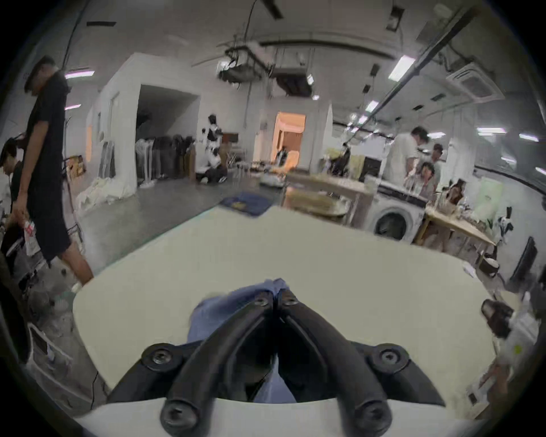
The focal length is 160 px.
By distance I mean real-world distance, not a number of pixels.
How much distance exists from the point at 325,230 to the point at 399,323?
0.60 m

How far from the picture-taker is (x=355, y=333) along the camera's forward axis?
322 mm

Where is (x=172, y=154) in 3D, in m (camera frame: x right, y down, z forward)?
(-2.794, -1.809, 3.713)

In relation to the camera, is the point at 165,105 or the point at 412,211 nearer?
the point at 412,211

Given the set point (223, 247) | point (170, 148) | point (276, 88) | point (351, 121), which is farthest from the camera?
point (351, 121)

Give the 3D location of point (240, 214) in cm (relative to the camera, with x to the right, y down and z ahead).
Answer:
(-18.0, -2.6, 86.4)

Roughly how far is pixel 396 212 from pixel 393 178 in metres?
0.66

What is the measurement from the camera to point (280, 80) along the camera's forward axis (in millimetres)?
3853

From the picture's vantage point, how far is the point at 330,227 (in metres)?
0.91

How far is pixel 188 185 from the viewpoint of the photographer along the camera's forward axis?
3250 millimetres

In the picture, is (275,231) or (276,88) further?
(276,88)

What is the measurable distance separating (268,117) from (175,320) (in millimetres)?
6799

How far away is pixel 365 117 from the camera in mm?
5995

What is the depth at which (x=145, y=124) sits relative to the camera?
368.4cm

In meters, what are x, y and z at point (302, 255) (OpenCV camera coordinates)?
(0.114, 0.145, 0.619)

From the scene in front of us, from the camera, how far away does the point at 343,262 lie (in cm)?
61.0

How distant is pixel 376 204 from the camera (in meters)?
1.23

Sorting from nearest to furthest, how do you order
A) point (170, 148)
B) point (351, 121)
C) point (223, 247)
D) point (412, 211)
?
point (223, 247) < point (412, 211) < point (170, 148) < point (351, 121)

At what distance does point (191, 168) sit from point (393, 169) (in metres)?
4.62

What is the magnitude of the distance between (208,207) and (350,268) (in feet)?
7.28

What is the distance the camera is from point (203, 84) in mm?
3273

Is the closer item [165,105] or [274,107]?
[165,105]

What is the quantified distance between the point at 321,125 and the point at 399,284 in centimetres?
609.4
